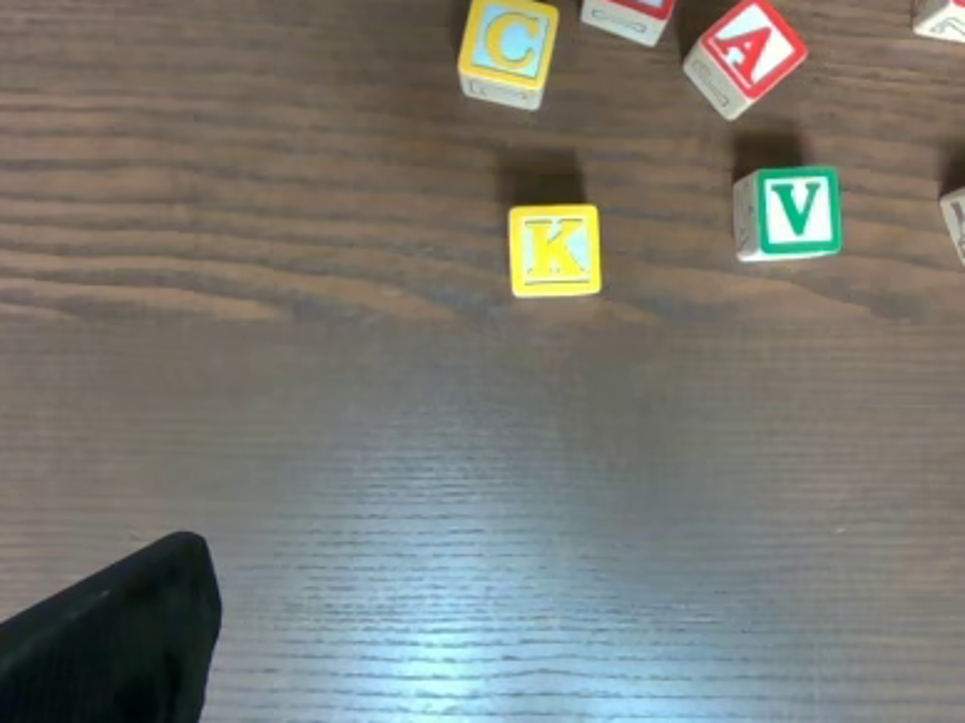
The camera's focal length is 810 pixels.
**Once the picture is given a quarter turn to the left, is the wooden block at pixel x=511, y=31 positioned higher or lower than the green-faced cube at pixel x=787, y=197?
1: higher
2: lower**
2

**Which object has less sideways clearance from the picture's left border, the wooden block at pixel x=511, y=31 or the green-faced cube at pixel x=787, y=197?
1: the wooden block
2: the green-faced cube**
1

